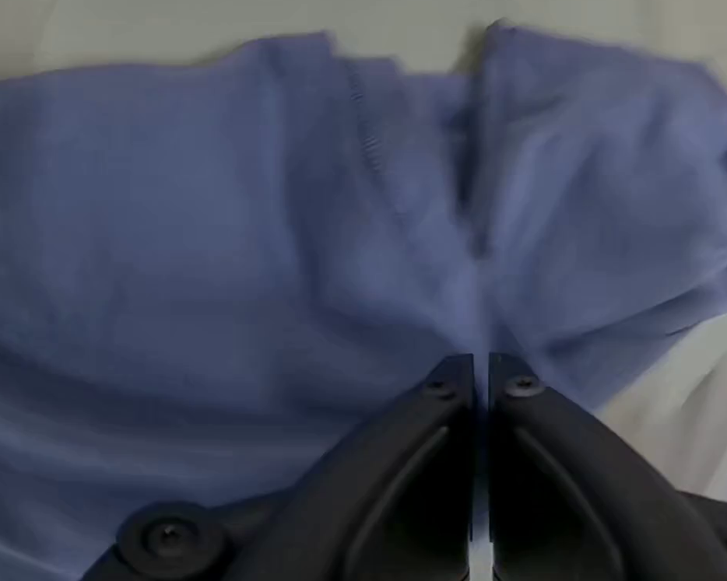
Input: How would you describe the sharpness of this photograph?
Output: The image is rather soft and blurry, with little fine detail visible.
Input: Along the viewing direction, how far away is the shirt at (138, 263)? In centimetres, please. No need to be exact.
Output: Looks like 13 centimetres.
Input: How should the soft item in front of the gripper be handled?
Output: Grasp it gently and avoid snagging it
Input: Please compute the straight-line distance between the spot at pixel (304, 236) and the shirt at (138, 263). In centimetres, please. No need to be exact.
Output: About 5 centimetres apart.
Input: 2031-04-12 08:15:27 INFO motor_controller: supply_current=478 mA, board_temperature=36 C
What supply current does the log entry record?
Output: The log entry records a supply current of 478 mA.
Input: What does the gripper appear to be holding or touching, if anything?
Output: Blue fabric
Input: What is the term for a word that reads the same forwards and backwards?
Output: A palindrome
